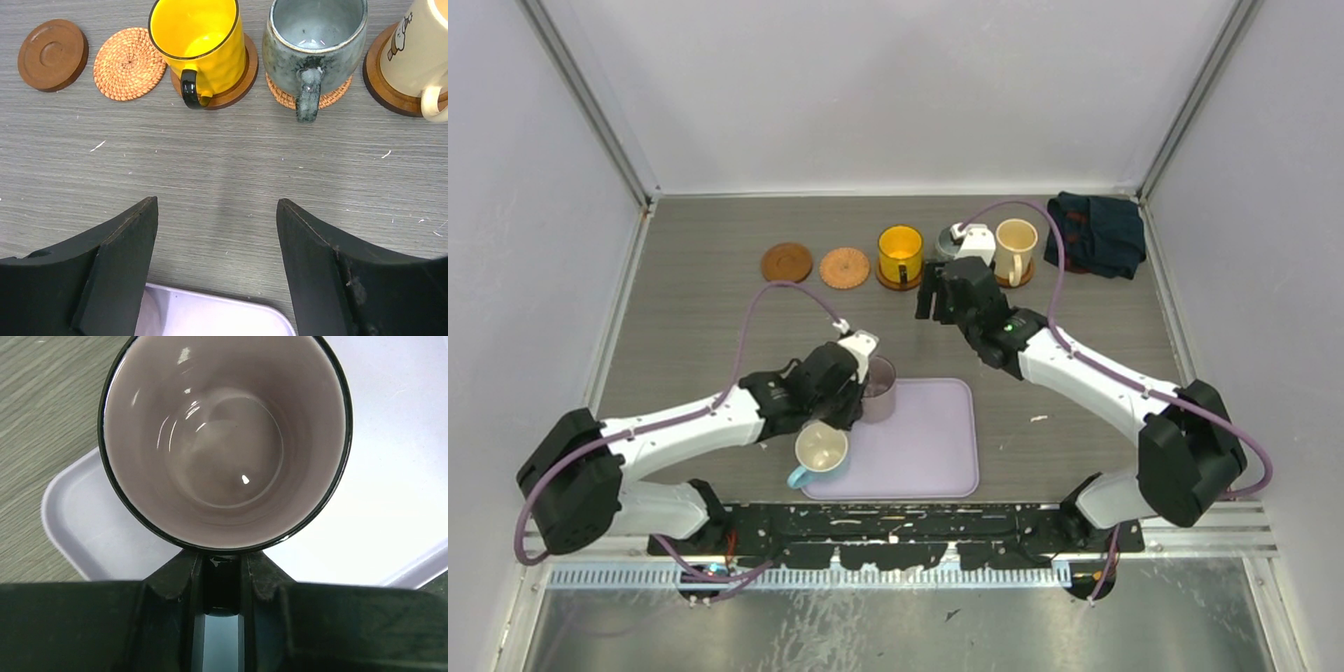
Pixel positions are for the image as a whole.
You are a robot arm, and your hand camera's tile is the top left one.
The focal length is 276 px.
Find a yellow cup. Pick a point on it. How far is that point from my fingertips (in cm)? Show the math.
Where the fingertips would meet: pixel (216, 203), depth: about 14.9 cm
Yellow cup: pixel (199, 39), depth: about 33.1 cm
Forward = object depth - fingertip depth = 33.1 - 14.9 = 18.2 cm
Right of the fingertips: about -2.2 cm
Down from the fingertips: about -17.7 cm
Straight-line distance = sqrt(forward^2 + right^2 + down^2) = sqrt(18.2^2 + (-2.2)^2 + (-17.7)^2) = 25.5 cm
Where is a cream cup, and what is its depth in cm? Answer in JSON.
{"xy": [427, 49], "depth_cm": 22.2}
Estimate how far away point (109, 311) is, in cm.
8.6
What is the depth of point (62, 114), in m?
0.38
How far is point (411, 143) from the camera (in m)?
0.28
